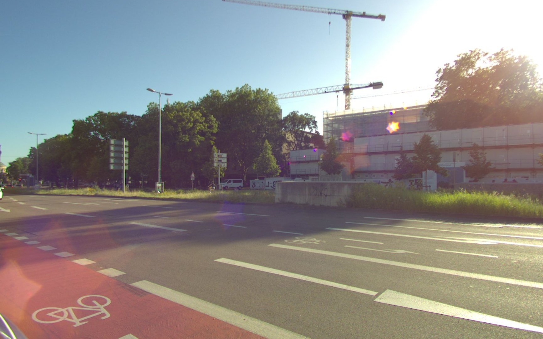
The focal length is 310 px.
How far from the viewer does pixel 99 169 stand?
7603 centimetres

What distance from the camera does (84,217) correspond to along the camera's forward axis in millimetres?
11586

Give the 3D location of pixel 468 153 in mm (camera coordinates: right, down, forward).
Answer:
(26153, -1992, 43080)

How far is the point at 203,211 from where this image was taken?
13169 millimetres

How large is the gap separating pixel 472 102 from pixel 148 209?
51.1m

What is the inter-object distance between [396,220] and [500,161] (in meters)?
40.1

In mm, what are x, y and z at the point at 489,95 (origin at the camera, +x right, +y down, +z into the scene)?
(31697, -10545, 47379)

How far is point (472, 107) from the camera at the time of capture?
48967 mm

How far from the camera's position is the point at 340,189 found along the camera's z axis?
13806 mm

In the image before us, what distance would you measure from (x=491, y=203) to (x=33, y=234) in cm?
1384

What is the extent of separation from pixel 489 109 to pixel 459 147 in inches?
405

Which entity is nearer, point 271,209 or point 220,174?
point 271,209

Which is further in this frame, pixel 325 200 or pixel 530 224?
pixel 325 200

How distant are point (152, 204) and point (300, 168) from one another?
178ft

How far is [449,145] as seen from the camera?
4440 centimetres

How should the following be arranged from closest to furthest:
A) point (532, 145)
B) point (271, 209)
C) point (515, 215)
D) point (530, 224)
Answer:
point (530, 224) < point (515, 215) < point (271, 209) < point (532, 145)

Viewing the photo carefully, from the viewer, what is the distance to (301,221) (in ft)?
33.0

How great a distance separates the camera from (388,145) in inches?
1931

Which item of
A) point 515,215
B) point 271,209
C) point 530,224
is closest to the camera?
point 530,224

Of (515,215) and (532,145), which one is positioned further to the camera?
(532,145)

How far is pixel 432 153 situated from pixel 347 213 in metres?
18.3

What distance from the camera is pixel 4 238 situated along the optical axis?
745 centimetres

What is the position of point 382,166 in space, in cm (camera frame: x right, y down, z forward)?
(1710, -41, 4949)
